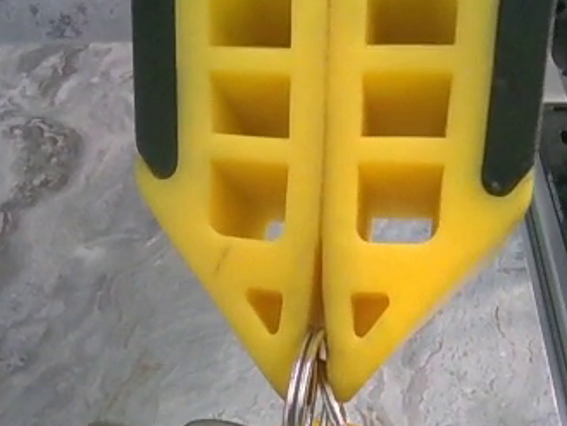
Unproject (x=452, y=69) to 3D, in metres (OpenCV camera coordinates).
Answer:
(0.020, -0.017, 0.081)

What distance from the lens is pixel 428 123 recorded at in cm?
9.0

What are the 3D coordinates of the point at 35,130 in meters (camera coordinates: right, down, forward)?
(-0.186, -0.062, 0.505)

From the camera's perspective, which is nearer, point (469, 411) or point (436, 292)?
point (436, 292)

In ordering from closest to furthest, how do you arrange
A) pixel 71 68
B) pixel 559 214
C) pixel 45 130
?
pixel 559 214, pixel 45 130, pixel 71 68

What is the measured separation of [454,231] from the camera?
0.09 meters

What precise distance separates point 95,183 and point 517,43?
0.40 m

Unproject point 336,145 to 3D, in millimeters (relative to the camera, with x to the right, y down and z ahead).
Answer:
(7, -8, 84)

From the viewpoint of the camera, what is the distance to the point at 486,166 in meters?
0.08

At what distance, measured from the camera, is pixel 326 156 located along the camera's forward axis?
0.280 ft

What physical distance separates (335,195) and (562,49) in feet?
0.94

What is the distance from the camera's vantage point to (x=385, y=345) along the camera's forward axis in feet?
0.29

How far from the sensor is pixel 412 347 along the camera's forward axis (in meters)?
0.32

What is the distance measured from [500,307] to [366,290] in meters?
0.27

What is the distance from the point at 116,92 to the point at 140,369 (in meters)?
0.29

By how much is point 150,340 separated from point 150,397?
0.04m

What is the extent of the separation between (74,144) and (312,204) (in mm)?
430

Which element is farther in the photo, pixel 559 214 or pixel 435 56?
pixel 559 214

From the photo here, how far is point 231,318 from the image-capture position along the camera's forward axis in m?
0.09

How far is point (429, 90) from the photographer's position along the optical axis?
0.08 m

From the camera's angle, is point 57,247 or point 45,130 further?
point 45,130

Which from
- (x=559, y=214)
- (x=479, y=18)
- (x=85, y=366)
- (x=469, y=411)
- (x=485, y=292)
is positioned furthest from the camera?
(x=559, y=214)

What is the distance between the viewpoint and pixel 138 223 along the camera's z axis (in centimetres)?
40.8
